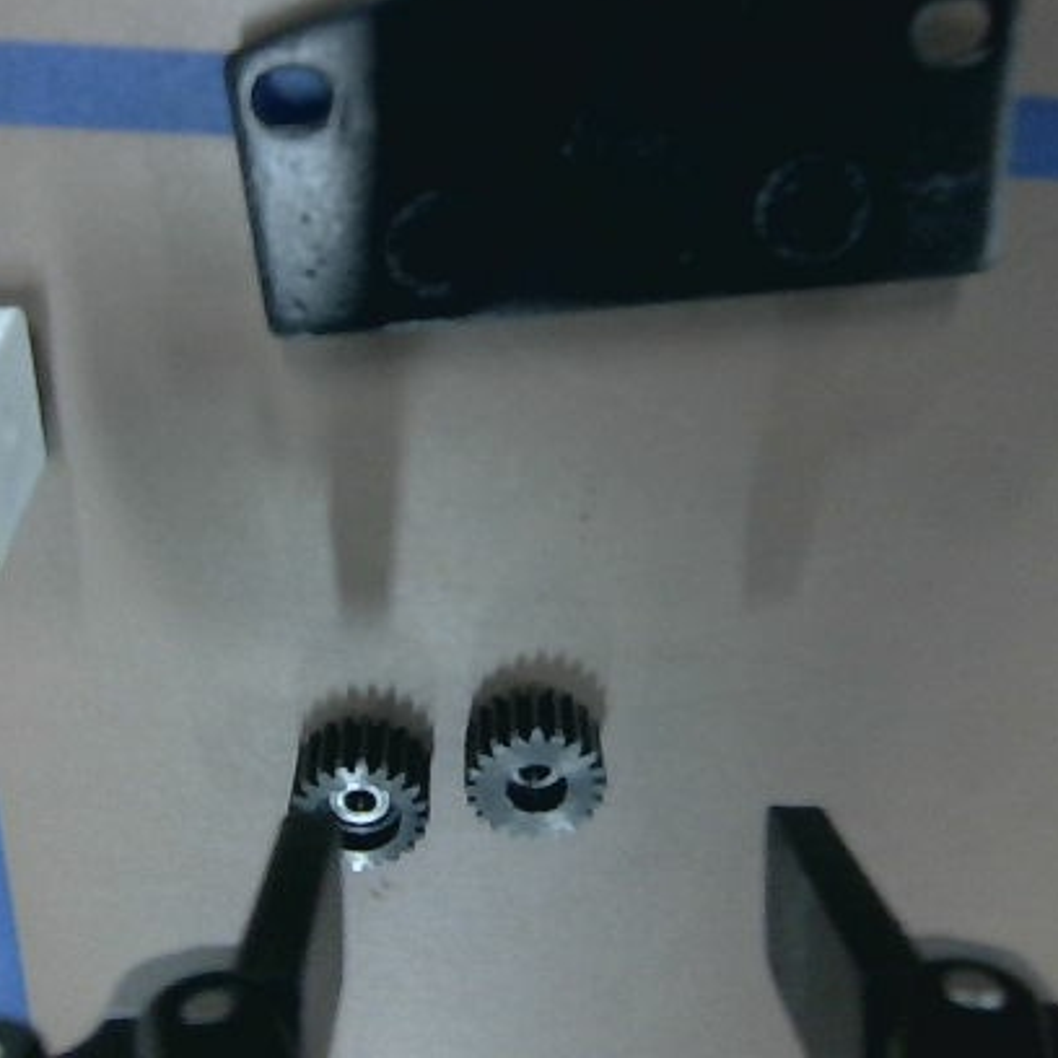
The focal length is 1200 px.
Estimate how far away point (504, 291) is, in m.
0.148
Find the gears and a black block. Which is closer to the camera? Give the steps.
Gears: pixel (535, 758), depth ≈ 18.2 cm
Black block: pixel (631, 138), depth ≈ 13.9 cm
Depths: 13.9 < 18.2
Answer: black block
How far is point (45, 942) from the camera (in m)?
0.209
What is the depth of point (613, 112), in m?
0.138
